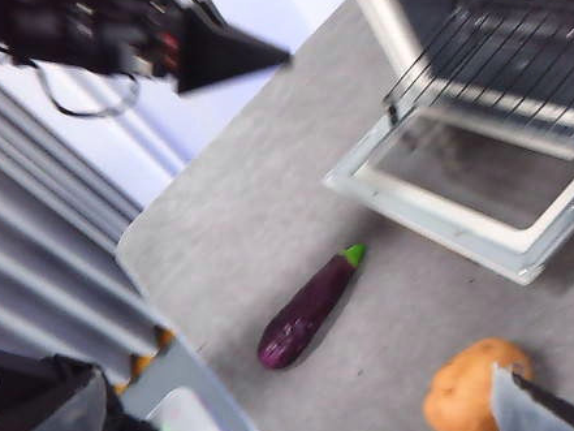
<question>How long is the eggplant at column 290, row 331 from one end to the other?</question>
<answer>17.2 cm</answer>
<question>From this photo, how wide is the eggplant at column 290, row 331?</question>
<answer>4.0 cm</answer>
